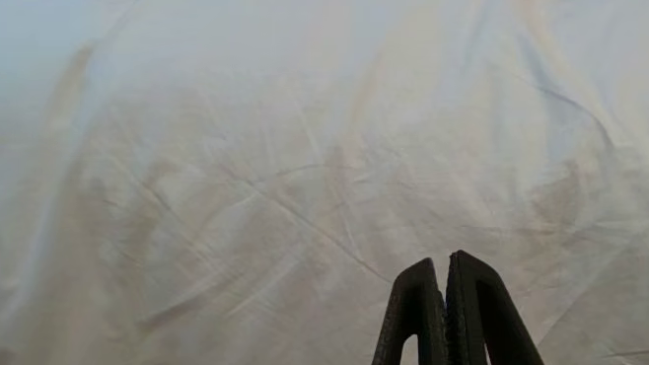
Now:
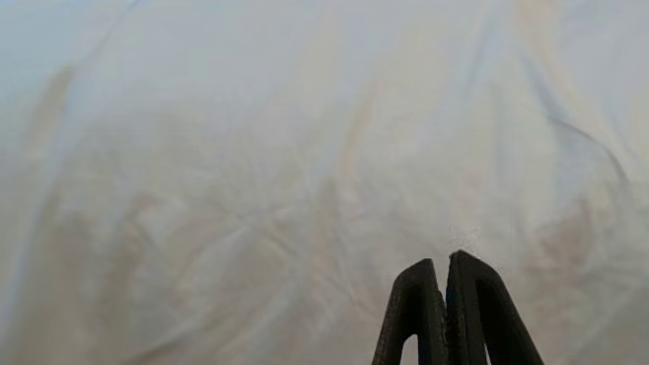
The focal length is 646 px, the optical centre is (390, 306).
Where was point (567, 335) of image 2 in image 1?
[558, 293]
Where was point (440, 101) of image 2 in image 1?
[439, 74]
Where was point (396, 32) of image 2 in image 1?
[398, 10]
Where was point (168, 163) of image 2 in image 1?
[183, 132]
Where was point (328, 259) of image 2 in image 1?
[334, 222]
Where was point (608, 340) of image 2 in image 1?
[596, 297]
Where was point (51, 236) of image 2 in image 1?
[73, 201]
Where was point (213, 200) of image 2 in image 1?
[226, 167]
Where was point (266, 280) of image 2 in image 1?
[276, 242]
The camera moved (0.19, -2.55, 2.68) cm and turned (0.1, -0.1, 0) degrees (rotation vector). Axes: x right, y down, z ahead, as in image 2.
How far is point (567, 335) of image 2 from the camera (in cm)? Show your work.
Match in image 1: (558, 293)
Lens distortion: small
With the camera's turn undone = (558, 293) rotated by (-0.1, 0.1, 0) degrees = (559, 294)
Shift in y = 294 - 335 = -41 px
Pixels from centre = 294 - 306 = -12 px
Depth = (focal length * move down - pixels from centre * move ahead) / shift = (646 * (-2.55) - (-12) * 2.68) / (-41) = (-1647.3 - (-32.16)) / (-41) = -1615.14 / (-41) = 39.4 cm
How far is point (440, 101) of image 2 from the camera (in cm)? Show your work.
Match in image 1: (439, 74)
Lens distortion: small
With the camera's turn undone = (439, 74) rotated by (-0.1, 0.1, 0) degrees = (440, 75)
Shift in y = 75 - 101 = -26 px
Pixels from centre = 75 - 306 = -231 px
Depth = (focal length * move down - pixels from centre * move ahead) / shift = (646 * (-2.55) - (-231) * 2.68) / (-26) = (-1647.3 - (-619.08)) / (-26) = -1028.22 / (-26) = 39.5 cm
